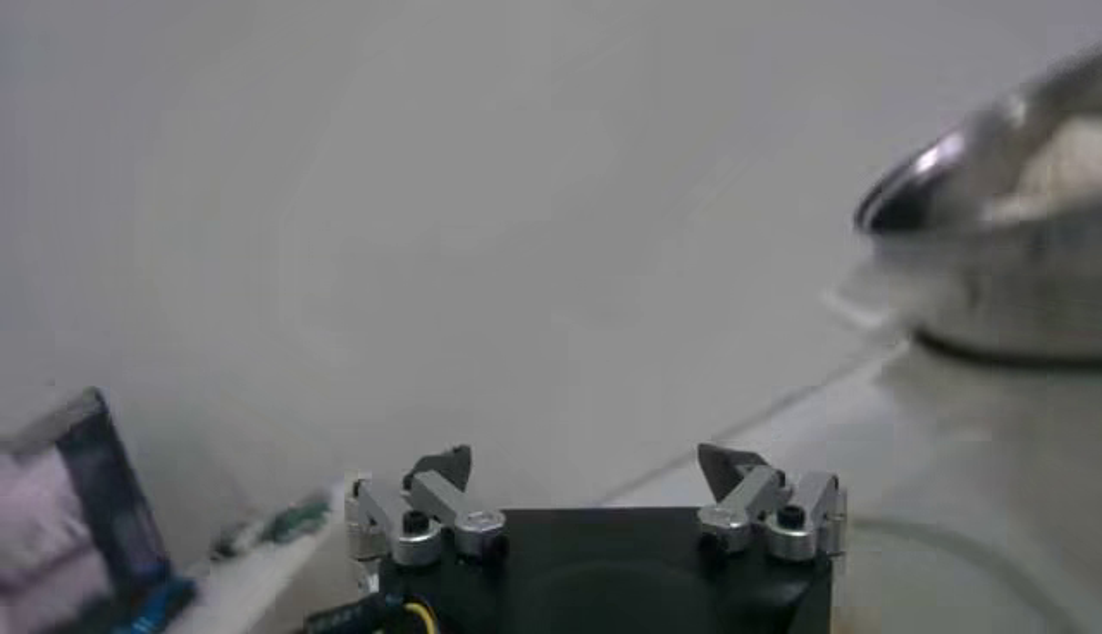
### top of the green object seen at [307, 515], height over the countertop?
21.9 cm

